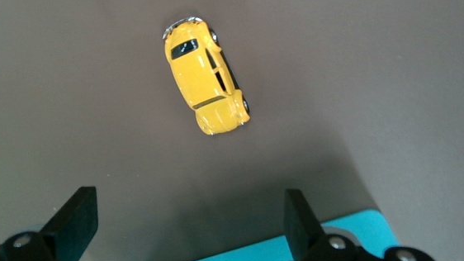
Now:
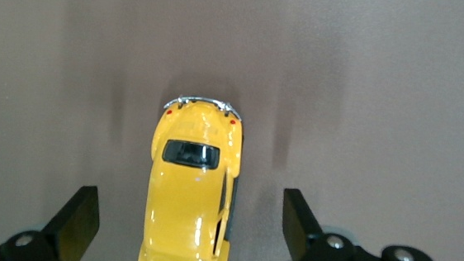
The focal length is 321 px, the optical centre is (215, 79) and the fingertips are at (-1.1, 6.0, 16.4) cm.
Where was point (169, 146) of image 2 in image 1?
[172, 52]
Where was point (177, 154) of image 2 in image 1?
[177, 53]
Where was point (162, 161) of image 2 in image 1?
[172, 60]
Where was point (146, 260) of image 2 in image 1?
[198, 115]
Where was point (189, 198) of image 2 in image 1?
[193, 67]
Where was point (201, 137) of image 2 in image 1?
[185, 38]
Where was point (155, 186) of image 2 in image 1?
[176, 74]
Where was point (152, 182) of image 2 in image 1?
[174, 73]
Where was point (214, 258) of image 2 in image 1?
[229, 95]
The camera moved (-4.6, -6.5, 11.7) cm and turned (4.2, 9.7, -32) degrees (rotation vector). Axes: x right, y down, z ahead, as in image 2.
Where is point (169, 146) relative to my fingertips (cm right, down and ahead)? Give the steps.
Same point in image 1: (172, 52)
Lens distortion: small
Without the rotation = (172, 52) rotated by (-4.2, -9.7, 32) degrees = (133, 40)
Shift in y = 40 − 146 = -106 px
Pixels from centre = 40 − 79 = -39 px
Depth = (focal length × move down − pixels from centre × move ahead) / shift = (321 × (-6.5) − (-39) × 11.7) / (-106) = (-2086.5 − (-456.3)) / (-106) = -1630.2 / (-106) = 15.4 cm
Right of the camera = (x − centre x) × depth / focal length = (169 − 215) × 15.4 / 321 = -2.2 cm
Down from the camera = (y − centre y) × depth / focal length = (146 − 79) × 15.4 / 321 = 3.2 cm
Offset = (right, down, depth) − fingertips = (-2.2, 3.2, 15.4) − (-1.1, 6.0, 16.4) = (-1.1, -2.8, -1.0) cm
Between the fingers? no
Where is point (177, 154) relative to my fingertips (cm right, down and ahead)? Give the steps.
Same point in image 1: (177, 53)
Lens distortion: small
Without the rotation = (177, 53) rotated by (-4.2, -9.7, 32) degrees = (137, 43)
Shift in y = 43 − 154 = -111 px
Pixels from centre = 43 − 79 = -36 px
Depth = (focal length × move down − pixels from centre × move ahead) / shift = (321 × (-6.5) − (-36) × 11.7) / (-111) = (-2086.5 − (-421.2)) / (-111) = -1665.3 / (-111) = 15.0 cm
Right of the camera = (x − centre x) × depth / focal length = (177 − 215) × 15.0 / 321 = -1.8 cm
Down from the camera = (y − centre y) × depth / focal length = (154 − 79) × 15.0 / 321 = 3.5 cm
Offset = (right, down, depth) − fingertips = (-1.8, 3.5, 15.0) − (-1.1, 6.0, 16.4) = (-0.7, -2.5, -1.4) cm
Between the fingers? no
